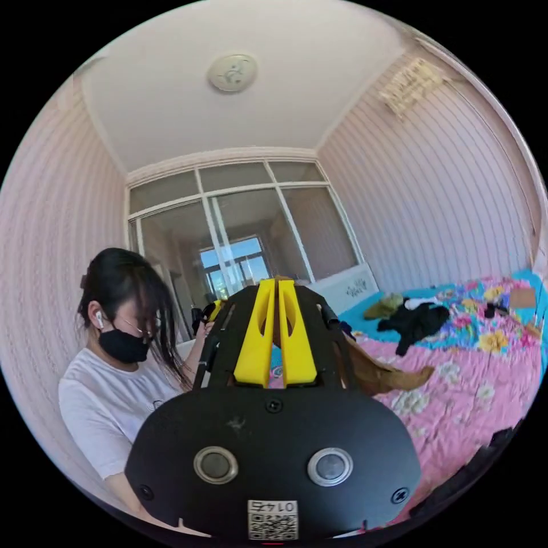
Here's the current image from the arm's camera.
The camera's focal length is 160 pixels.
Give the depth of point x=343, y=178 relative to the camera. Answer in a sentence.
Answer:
I'd estimate 1.80 m.
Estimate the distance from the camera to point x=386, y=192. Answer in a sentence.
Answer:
Point x=386, y=192 sits about 1.38 m away.
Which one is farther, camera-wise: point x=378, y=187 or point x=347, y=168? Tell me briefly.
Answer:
Farther: point x=347, y=168
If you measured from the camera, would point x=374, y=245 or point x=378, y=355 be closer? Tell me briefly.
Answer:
Point x=378, y=355, it seems.
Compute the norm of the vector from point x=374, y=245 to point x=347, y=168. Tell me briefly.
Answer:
Close to 1.08 m.
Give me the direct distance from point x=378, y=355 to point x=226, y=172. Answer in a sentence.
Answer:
My estimate is 2.34 m.
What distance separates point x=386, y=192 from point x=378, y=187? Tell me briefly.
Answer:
Just about 0.12 m.
